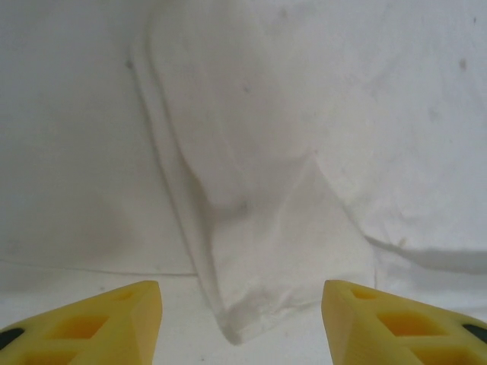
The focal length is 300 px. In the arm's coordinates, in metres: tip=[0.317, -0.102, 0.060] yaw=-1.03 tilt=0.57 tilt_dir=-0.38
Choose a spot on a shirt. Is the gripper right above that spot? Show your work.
Shirt: pixel (251, 304)
Spot straight below the gripper: (199, 256)
Error right in the picture ≈ 0.025 m
Error up in the picture ≈ -0.027 m
Picture right, in the arm's axes = (cos(yaw), sin(yaw)) = (cos(-1.03), sin(-1.03)) = (0.515, -0.857)
Picture up, in the arm's axes = (-sin(yaw), cos(yaw)) = (0.857, 0.515)
Move = error right * picture right + error up * picture up = 0.025 * (0.515, -0.857) + (-0.027) * (0.857, 0.515) = (-0.010, -0.035) m
Target = tip + move = (0.317, -0.102) + (-0.010, -0.035) = (0.307, -0.137) m
Length of the move = sqrt((-0.010)^2 + (-0.035)^2) = 0.036 m
Lined up (within 0.02 m)? 0.036 >= 0.02, so no
